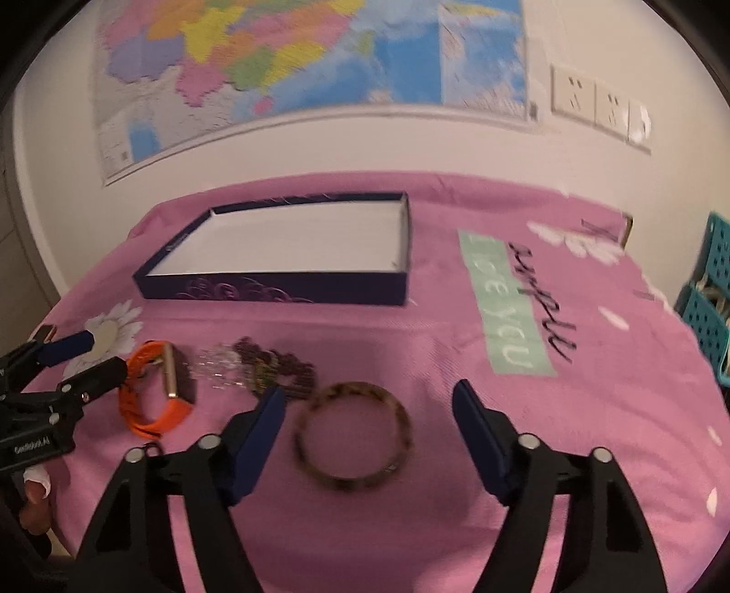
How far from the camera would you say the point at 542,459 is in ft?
0.20

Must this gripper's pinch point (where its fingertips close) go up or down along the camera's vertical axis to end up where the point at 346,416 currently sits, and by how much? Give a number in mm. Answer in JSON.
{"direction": "down", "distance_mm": 20}

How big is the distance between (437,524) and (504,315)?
16.1 cm

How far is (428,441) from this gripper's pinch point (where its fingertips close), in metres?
0.04

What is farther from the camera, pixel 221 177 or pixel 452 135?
pixel 221 177

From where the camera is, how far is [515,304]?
0.21 metres

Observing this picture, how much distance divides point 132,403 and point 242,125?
1.466 ft

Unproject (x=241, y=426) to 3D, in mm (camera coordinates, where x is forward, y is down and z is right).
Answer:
(79, 36, -40)

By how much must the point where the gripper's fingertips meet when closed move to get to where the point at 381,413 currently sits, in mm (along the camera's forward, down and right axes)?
(22, 18, 7)

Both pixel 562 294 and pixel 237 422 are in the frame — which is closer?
pixel 237 422

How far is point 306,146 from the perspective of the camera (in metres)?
0.39

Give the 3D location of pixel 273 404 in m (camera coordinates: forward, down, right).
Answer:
(0.098, 0.034, -0.035)

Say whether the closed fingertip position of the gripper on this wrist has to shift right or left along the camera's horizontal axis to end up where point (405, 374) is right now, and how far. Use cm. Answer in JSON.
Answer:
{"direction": "right", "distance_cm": 2.3}

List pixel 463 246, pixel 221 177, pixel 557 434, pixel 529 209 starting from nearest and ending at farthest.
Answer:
pixel 557 434 → pixel 463 246 → pixel 529 209 → pixel 221 177

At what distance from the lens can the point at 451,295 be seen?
0.23 metres

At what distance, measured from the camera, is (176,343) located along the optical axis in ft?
0.65

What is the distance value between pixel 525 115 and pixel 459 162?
0.473 ft

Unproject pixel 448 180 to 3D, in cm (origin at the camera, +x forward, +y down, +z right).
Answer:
(38.1, -20.8, 12.6)

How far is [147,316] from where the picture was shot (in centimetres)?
23.0

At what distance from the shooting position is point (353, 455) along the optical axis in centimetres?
13.3

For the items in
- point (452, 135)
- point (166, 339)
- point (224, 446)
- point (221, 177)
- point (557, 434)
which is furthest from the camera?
point (221, 177)

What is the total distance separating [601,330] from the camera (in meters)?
0.18

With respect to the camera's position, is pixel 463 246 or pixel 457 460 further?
pixel 463 246

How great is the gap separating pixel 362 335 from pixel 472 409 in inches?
4.60

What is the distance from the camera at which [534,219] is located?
0.36 m

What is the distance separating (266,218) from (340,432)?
0.33 m

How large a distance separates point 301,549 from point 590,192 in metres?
0.60
